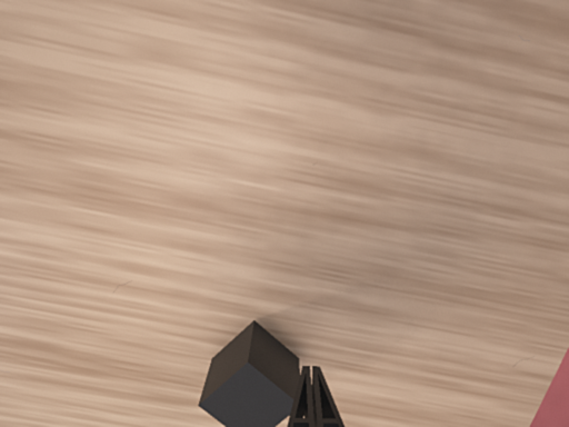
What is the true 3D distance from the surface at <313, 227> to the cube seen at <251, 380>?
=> 76mm
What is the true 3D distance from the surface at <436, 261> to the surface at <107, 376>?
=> 188mm
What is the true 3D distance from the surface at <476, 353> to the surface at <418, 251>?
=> 69mm
